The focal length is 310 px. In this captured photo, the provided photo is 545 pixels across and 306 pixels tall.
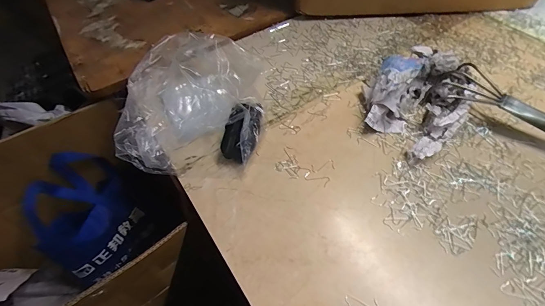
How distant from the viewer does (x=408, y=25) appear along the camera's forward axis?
674 mm

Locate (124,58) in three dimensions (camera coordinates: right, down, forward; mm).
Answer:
(-318, -202, 663)

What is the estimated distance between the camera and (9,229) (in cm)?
64.1

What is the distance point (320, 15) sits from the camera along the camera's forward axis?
68.6 cm

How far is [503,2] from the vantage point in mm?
660

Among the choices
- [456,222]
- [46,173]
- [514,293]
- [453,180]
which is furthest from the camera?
[46,173]

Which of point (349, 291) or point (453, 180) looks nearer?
point (349, 291)

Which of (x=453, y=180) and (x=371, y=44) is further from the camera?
(x=371, y=44)

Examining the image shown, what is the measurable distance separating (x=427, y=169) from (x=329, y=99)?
201mm

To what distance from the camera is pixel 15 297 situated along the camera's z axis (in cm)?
67.6

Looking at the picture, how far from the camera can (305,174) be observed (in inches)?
17.90

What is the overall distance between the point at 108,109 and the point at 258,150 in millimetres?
347

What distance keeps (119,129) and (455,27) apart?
2.257 ft

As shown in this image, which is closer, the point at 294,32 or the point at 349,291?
the point at 349,291

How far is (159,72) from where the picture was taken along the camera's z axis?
54.9 cm

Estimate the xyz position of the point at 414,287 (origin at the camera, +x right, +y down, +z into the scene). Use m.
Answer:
(0.163, 0.154, 0.353)

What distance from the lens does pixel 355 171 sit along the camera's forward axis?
1.479 feet

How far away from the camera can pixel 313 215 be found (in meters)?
0.413

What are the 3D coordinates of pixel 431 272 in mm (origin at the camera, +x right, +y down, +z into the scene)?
(186, 140, 362)

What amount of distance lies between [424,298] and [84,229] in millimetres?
623

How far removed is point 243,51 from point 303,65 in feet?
0.405

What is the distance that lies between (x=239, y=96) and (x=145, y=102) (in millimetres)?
161

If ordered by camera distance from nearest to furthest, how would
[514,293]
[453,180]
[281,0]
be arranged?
[514,293] < [453,180] < [281,0]
